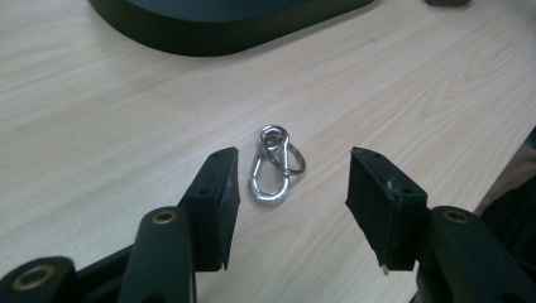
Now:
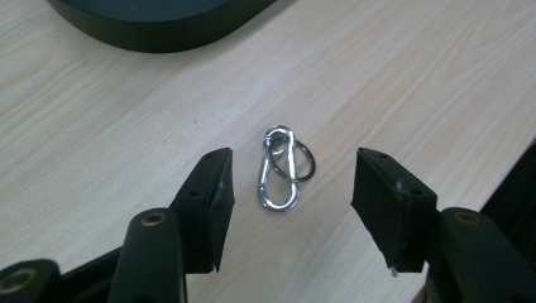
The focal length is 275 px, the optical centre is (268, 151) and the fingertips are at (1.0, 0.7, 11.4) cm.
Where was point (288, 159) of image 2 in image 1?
[282, 154]
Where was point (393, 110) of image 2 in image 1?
[377, 134]
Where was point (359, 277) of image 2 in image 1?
[348, 278]
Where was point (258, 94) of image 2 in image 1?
[258, 100]
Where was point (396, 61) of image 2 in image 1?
[379, 96]
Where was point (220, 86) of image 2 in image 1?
[225, 89]
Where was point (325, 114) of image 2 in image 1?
[316, 126]
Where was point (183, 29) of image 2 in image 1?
[202, 33]
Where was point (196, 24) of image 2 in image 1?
[214, 31]
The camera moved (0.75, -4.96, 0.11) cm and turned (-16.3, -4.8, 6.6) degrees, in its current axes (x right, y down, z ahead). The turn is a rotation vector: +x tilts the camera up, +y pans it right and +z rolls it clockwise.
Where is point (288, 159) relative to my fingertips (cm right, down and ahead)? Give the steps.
Same point in image 1: (282, 154)
Lens distortion: small
Corrected for the turn = (282, 154) rotated by (16.3, 4.8, -6.6) degrees = (302, 71)
Parallax in y = 71 - 159 = -88 px
Pixels from centre = 71 - 151 = -80 px
Depth = (focal length * move down - pixels from centre * move ahead) / parallax = (275 * (-4.96) - (-80) * 0.11) / (-88) = (-1364 - (-8.8)) / (-88) = -1355.2 / (-88) = 15.4 cm
Right of the camera = (x - centre x) * depth / focal length = (288 - 268) * 15.4 / 275 = 1.1 cm
Down from the camera = (y - centre y) * depth / focal length = (159 - 151) * 15.4 / 275 = 0.4 cm
Offset = (right, down, depth) - fingertips = (1.1, 0.4, 15.4) - (1.0, 0.7, 11.4) = (0.1, -0.3, 4.0) cm
Between the fingers? no
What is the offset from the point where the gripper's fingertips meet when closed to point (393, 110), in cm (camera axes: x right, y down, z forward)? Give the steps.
Same point in image 1: (377, 134)
Lens distortion: small
Corrected for the turn = (377, 134) rotated by (16.3, 4.8, -6.6) degrees = (406, 34)
Parallax in y = 34 - 110 = -76 px
Pixels from centre = 34 - 151 = -117 px
Depth = (focal length * move down - pixels from centre * move ahead) / parallax = (275 * (-4.96) - (-117) * 0.11) / (-76) = (-1364 - (-12.87)) / (-76) = -1351.13 / (-76) = 17.8 cm
Right of the camera = (x - centre x) * depth / focal length = (393 - 268) * 17.8 / 275 = 8.1 cm
Down from the camera = (y - centre y) * depth / focal length = (110 - 151) * 17.8 / 275 = -2.7 cm
Offset = (right, down, depth) - fingertips = (8.1, -2.7, 17.8) - (1.0, 0.7, 11.4) = (7.1, -3.4, 6.4) cm
Between the fingers? no
